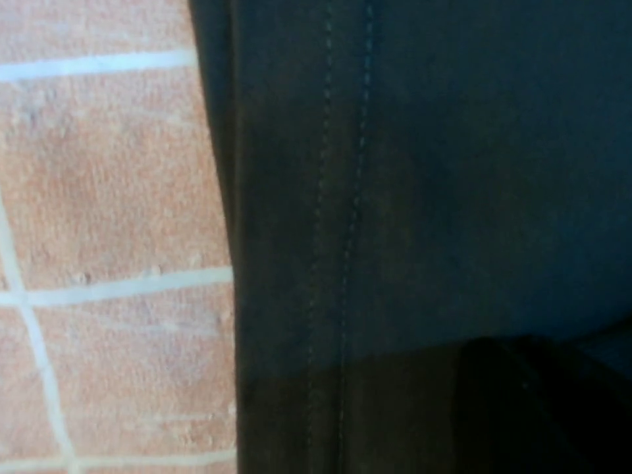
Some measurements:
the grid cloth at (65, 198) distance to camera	100 millimetres
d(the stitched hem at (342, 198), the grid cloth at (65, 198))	47 millimetres
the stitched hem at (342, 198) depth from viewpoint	102 millimetres
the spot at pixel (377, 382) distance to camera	114 millimetres
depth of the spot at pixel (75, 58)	93 millimetres
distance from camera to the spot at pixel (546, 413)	93 millimetres
